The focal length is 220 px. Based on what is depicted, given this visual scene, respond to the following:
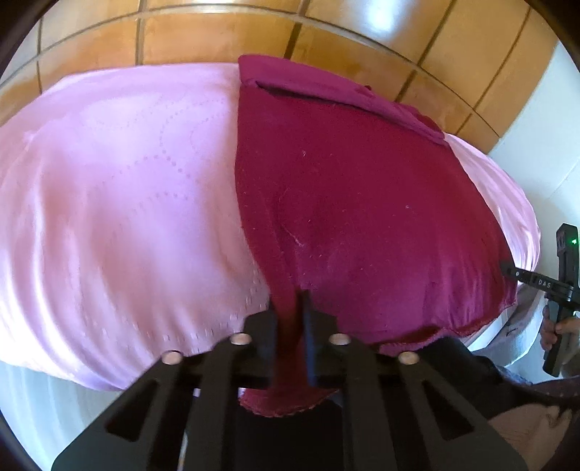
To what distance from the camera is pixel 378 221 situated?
16.8 cm

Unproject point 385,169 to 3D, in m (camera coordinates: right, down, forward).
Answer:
(0.100, -0.075, 0.211)

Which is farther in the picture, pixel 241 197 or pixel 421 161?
pixel 421 161

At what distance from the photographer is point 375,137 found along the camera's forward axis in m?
0.24

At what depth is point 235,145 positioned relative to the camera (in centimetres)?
18.8

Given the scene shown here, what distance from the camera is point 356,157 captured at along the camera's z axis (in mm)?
206

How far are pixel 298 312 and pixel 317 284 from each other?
2.7cm

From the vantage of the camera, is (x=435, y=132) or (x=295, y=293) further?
(x=435, y=132)

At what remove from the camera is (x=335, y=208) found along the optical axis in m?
0.16

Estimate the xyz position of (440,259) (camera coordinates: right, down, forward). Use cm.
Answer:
(13.5, 1.8, 16.8)

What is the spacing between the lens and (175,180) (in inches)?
5.87

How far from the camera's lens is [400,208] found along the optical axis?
184 millimetres

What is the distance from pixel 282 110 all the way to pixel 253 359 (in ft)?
0.78

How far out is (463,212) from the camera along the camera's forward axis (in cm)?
23.0

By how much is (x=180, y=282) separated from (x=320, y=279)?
8.3 cm

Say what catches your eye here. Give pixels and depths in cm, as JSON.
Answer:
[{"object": "pink sheet", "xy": [120, 203], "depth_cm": 12.6}, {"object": "dark magenta garment", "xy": [348, 203], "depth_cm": 16.9}]

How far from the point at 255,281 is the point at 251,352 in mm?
56

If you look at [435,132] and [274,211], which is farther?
[435,132]
